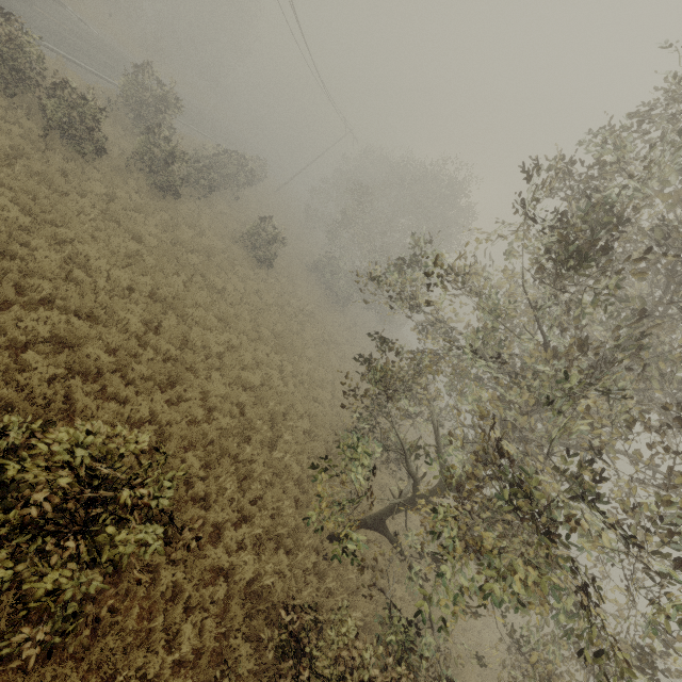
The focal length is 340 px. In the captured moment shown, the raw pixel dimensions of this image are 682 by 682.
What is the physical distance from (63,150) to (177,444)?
1217 centimetres

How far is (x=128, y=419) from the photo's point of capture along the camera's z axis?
7938 millimetres

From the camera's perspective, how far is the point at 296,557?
28.7 ft

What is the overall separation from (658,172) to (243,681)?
11.2 metres

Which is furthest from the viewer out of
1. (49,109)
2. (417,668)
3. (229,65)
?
(229,65)

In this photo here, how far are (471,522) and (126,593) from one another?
5.99m

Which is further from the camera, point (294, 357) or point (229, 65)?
point (229, 65)

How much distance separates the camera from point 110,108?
702 inches

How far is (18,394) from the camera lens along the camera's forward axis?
6133mm

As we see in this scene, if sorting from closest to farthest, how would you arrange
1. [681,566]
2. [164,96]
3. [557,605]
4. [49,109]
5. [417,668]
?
[681,566]
[557,605]
[417,668]
[49,109]
[164,96]

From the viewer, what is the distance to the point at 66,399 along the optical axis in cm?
725

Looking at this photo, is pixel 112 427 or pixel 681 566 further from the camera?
pixel 112 427

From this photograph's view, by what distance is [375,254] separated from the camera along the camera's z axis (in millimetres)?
28516

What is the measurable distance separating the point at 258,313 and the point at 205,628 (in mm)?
12409

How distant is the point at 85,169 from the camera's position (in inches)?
505

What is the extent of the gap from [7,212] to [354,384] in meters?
16.3

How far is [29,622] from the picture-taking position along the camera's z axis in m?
4.86

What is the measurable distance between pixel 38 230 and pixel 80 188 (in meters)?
4.23

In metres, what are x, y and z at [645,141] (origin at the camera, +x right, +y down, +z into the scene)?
(6.71, -4.41, 7.52)

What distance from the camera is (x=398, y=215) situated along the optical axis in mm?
30406

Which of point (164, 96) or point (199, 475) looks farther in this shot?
point (164, 96)

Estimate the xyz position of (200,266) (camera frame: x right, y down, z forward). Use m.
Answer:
(-5.98, -3.16, 14.55)
